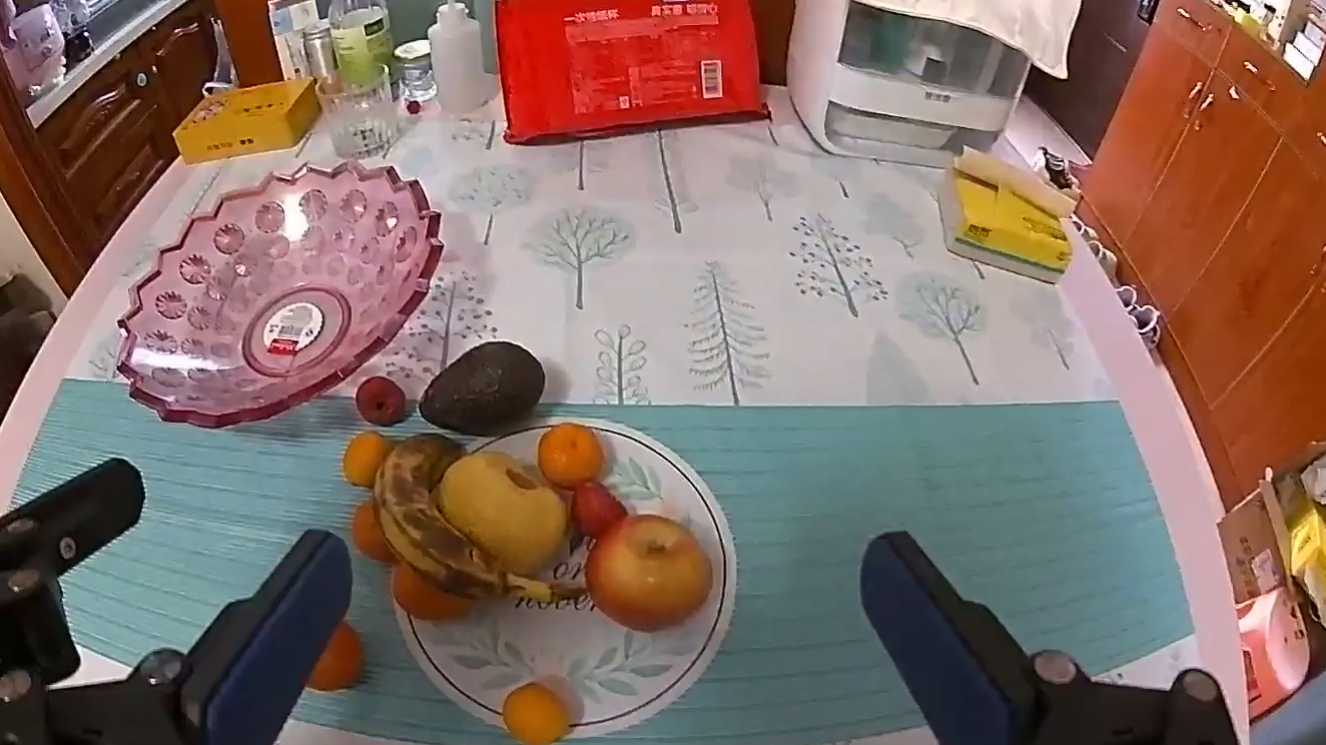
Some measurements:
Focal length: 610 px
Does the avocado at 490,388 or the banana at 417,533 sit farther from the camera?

the avocado

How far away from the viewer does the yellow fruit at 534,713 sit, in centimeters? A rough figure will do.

27 cm

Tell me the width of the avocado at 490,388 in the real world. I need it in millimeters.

73 mm

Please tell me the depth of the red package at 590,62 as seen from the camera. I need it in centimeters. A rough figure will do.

57 cm

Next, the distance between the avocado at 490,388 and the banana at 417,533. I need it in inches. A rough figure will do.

5 in

